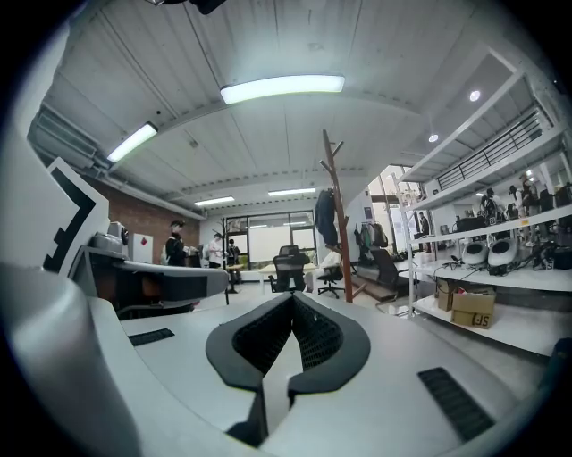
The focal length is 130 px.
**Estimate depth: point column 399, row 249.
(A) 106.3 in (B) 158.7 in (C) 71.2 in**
(B)

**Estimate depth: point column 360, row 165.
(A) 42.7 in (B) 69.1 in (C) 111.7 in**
(C)

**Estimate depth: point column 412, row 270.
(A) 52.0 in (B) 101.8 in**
(A)

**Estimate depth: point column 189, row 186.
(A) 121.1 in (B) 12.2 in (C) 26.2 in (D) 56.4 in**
(A)

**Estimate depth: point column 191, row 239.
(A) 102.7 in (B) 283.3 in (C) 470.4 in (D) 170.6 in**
(D)

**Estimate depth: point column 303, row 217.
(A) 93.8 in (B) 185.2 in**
(B)

